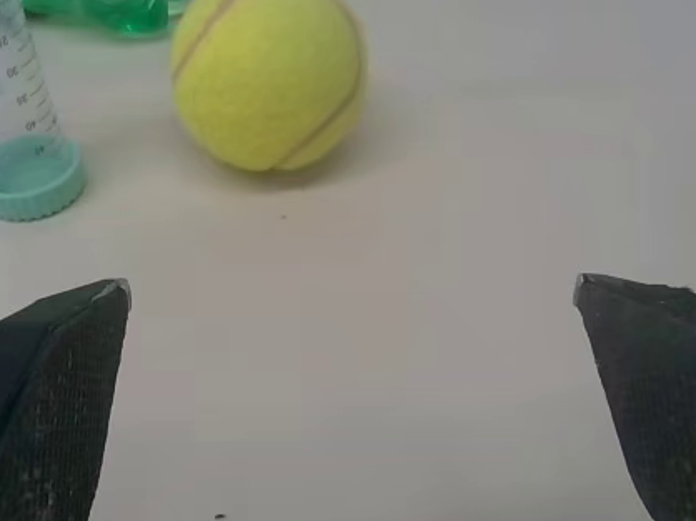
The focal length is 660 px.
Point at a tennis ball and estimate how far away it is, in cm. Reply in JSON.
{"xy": [270, 55], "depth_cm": 18.9}
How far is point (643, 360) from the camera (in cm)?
8.3
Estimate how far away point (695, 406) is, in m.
0.072
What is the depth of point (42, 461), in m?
0.070
